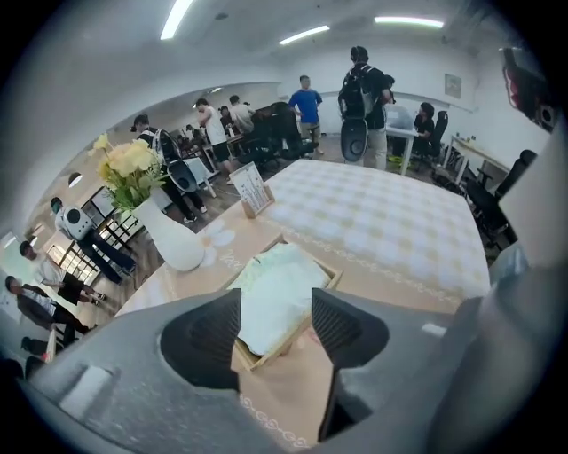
[request] What's the depth to the wooden holder at (332, 277), in centimeters? Format: JSON
[reply] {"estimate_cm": 16.2}
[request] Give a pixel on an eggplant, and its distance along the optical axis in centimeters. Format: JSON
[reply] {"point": null, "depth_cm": null}
